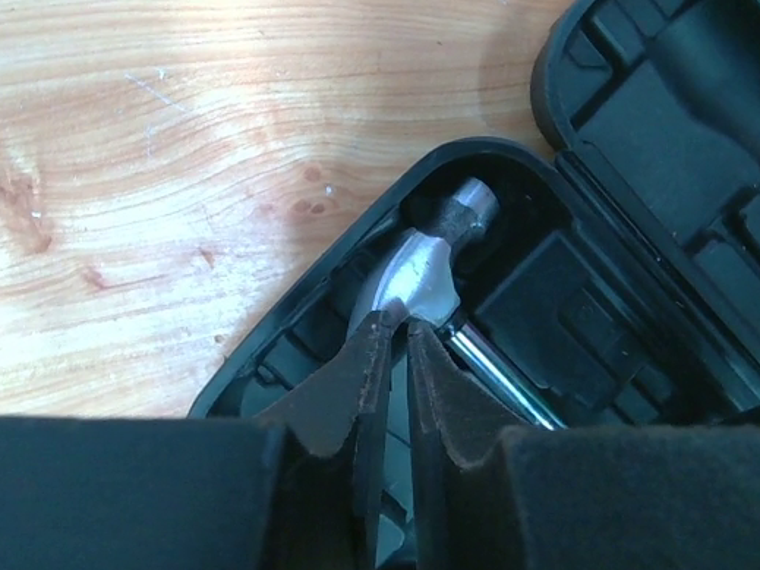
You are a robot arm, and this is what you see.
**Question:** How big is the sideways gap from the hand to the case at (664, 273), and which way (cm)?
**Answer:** Right by 8.3 cm

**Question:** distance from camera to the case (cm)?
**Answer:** About 17.7 cm

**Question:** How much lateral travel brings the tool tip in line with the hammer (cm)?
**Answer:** Right by 0.4 cm

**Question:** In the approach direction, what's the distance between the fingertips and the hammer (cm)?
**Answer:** About 1.8 cm

